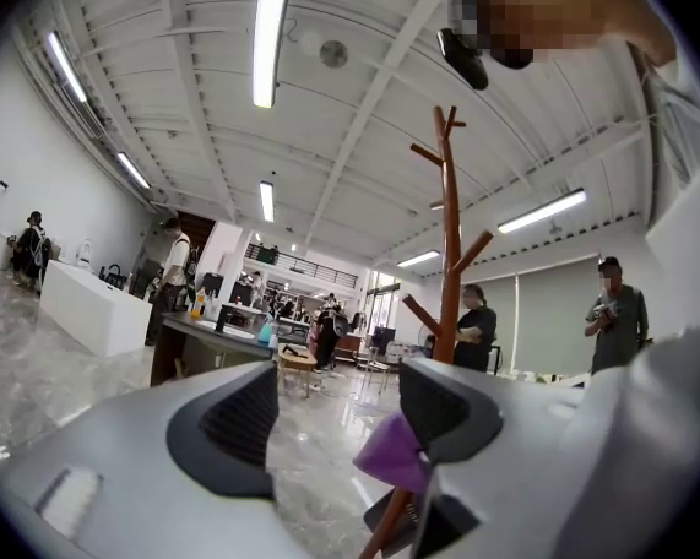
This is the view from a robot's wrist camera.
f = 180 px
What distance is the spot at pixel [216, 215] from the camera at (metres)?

3.52 m.

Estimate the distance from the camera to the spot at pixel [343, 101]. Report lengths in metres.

1.27 m.

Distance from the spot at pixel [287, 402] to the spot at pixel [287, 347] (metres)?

0.70 m.

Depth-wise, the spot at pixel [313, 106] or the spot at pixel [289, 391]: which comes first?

The spot at pixel [313, 106].

